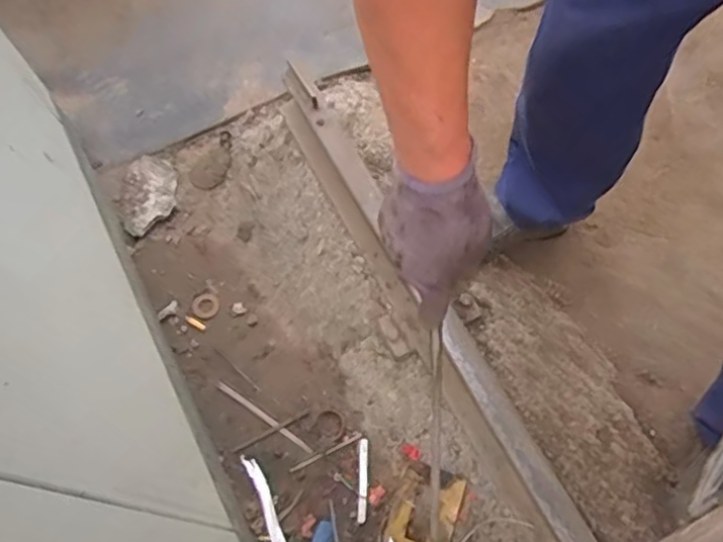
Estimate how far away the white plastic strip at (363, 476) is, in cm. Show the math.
Edges: (364, 437), (361, 524)
True size ≈ 13.1 cm
Apparent size = sqrt((364 - 361)^2 + (524 - 437)^2) = 87 px
Focal length ≈ 650 px
Depth = focal length * true size / apparent size = 650 * 13.1 / 87 = 97.9 cm
